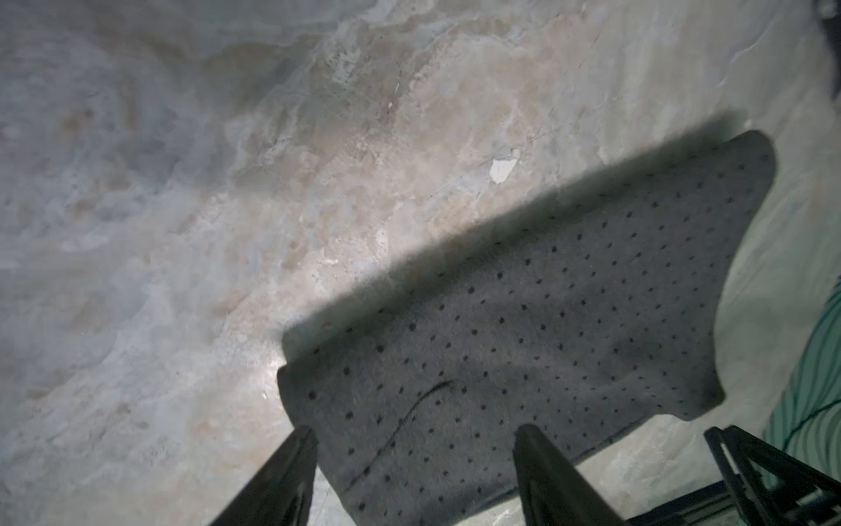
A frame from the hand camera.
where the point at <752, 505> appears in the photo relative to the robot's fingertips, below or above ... below
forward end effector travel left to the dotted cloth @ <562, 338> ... 0.116 meters
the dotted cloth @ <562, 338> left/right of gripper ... right
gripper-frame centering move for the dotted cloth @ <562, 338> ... right 0.112 meters / down 0.061 meters
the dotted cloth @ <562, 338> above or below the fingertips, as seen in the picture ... above
